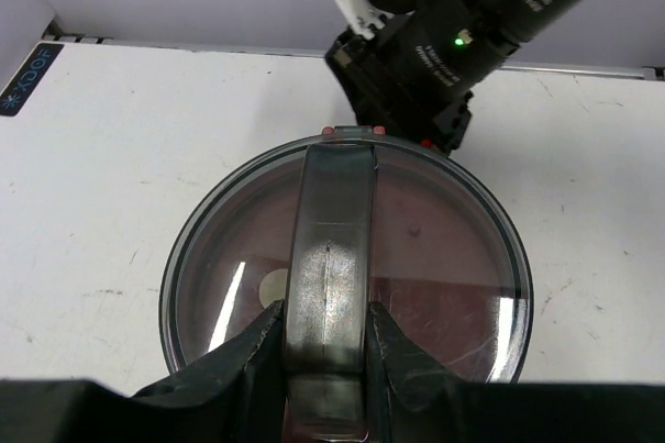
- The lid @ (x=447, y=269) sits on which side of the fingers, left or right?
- right
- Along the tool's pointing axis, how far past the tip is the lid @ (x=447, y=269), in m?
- 0.022 m
